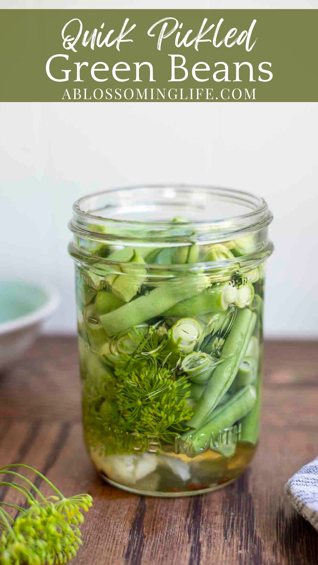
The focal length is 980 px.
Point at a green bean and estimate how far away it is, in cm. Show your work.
Position in the image: (225, 365)
Opposite edges: (196, 426), (251, 311)
Apparent span = sqrt((251 - 196)^2 + (426 - 311)^2) = 127 px
Actual span ≈ 5.3 cm
Distance = focal length * actual span / apparent span = 980 * 5.3 / 127 = 40.9 cm
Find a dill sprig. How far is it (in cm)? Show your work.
Position in the image: (138, 393)
Opposite edges: (104, 454), (170, 331)
Apparent span = sqrt((170 - 104)^2 + (454 - 331)^2) = 140 px
Actual span ≈ 5.8 cm
Distance = focal length * actual span / apparent span = 980 * 5.8 / 140 = 40.6 cm
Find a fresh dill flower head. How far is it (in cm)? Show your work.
Position in the image: (152, 402)
Opposite edges: (115, 373), (184, 426)
Apparent span = sqrt((184 - 115)^2 + (426 - 373)^2) = 87 px
Actual span ≈ 3.6 cm
Distance = focal length * actual span / apparent span = 980 * 3.6 / 87 = 40.6 cm
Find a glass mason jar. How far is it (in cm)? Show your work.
Position in the image: (171, 334)
Opposite edges: (171, 187), (171, 495)
Apparent span = 495 - 187 = 308 px
Actual span ≈ 12.8 cm
Distance = focal length * actual span / apparent span = 980 * 12.8 / 308 = 40.7 cm
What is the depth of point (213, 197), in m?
0.477
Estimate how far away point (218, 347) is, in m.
0.407
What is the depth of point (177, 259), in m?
0.403
